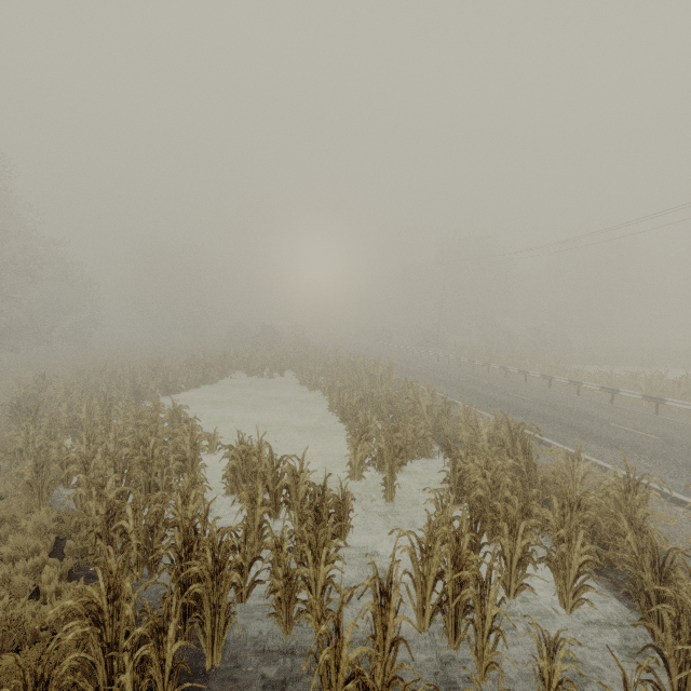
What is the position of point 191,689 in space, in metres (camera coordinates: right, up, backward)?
(-1.95, -4.37, -4.39)

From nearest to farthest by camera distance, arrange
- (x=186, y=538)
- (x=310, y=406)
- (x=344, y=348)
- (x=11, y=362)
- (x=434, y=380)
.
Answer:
(x=186, y=538) → (x=310, y=406) → (x=434, y=380) → (x=11, y=362) → (x=344, y=348)

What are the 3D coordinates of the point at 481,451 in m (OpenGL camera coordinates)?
(3.16, -2.48, -8.05)

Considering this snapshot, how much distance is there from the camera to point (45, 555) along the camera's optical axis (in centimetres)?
645

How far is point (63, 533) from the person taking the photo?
7340mm

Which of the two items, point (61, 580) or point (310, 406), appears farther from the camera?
point (310, 406)

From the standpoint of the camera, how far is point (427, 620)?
17.1ft

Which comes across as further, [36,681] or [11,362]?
[11,362]

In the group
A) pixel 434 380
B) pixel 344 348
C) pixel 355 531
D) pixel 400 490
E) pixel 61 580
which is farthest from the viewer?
pixel 344 348

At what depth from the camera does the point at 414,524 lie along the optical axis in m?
8.28

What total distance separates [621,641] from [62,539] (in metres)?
10.3

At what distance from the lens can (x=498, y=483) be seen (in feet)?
23.5

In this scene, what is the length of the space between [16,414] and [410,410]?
15939 mm

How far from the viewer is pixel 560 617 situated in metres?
5.61

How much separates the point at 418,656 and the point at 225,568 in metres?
3.01

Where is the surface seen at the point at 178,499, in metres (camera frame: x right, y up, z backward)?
(-3.16, -2.92, -6.55)

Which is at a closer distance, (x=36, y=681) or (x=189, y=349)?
(x=36, y=681)

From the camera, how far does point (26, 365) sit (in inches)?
1141
